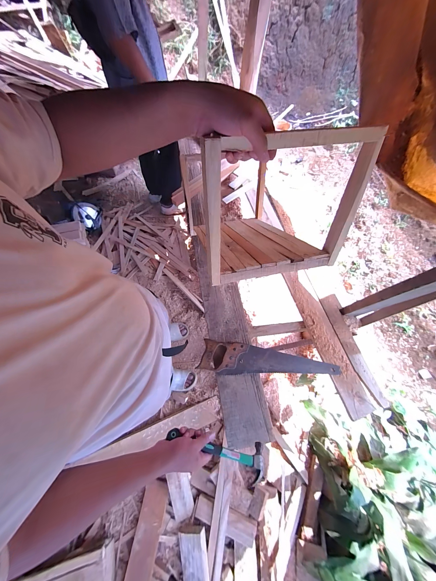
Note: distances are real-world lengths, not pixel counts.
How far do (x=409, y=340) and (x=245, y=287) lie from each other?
178.7 centimetres

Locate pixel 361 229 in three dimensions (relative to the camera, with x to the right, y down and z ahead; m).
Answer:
(1.526, -0.652, 2.235)

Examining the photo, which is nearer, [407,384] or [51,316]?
[51,316]

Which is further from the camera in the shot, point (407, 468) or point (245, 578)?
point (245, 578)

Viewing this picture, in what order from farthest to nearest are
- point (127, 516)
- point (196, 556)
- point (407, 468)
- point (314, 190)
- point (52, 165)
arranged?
1. point (314, 190)
2. point (127, 516)
3. point (196, 556)
4. point (407, 468)
5. point (52, 165)

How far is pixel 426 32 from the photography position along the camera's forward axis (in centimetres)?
65.1

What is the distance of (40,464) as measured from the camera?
191 mm

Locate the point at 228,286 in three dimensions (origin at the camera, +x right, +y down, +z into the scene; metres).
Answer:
(0.042, -0.016, 0.866)

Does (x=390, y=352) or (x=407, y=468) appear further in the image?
(x=390, y=352)

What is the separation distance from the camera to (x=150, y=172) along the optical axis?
1706 millimetres

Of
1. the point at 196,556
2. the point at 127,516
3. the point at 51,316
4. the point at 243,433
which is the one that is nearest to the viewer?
the point at 51,316

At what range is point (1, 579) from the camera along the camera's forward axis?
24.4 centimetres

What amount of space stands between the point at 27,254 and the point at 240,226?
76.0cm

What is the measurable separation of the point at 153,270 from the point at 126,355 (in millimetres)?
1331

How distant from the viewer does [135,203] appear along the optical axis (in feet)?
5.925

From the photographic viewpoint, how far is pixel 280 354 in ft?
2.471

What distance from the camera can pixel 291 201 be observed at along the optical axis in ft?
8.174

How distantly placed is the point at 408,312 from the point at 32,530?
2.664m

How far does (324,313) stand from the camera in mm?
842

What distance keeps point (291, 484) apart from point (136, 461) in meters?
1.008

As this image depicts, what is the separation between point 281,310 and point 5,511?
123.5cm

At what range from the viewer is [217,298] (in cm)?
83.8

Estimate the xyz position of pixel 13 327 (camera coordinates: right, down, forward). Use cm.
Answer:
(-17.7, 3.2, 18.2)
